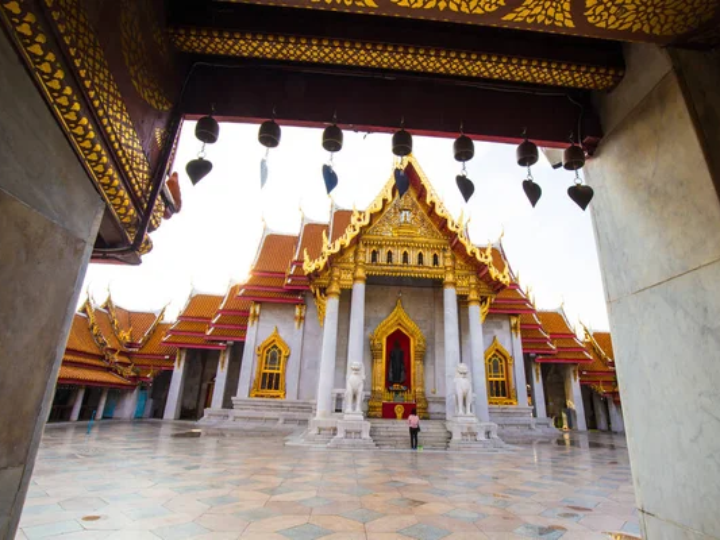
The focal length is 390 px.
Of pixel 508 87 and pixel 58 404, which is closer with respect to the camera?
pixel 508 87

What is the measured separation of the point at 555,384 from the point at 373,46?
2442 centimetres

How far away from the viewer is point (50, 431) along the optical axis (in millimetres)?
11602

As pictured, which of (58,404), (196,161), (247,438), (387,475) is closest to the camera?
(196,161)

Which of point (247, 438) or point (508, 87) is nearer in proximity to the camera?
point (508, 87)

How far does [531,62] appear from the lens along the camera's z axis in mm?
2481

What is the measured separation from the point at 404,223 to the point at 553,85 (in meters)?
9.93

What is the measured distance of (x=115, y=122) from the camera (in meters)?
1.93

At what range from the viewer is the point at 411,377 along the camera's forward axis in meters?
12.4

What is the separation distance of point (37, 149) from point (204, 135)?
4.25 ft

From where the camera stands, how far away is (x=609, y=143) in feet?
8.72

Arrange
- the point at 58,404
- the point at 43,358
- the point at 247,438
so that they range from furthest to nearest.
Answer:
the point at 58,404 → the point at 247,438 → the point at 43,358

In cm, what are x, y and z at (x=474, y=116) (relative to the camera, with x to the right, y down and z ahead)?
(88, -117, 297)

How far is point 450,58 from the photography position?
8.10ft

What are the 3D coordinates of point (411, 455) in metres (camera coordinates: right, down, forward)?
(1.03, 3.67, 7.72)

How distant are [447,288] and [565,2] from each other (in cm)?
1034

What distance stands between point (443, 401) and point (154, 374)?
15.0m

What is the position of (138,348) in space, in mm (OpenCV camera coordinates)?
(-11107, 3979, 20202)

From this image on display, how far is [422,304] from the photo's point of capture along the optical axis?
44.4 feet

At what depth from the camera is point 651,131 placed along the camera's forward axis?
2.25 meters

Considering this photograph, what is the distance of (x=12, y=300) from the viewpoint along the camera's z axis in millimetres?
1453

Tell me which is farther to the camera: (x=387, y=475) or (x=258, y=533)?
(x=387, y=475)

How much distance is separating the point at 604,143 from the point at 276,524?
12.3 feet
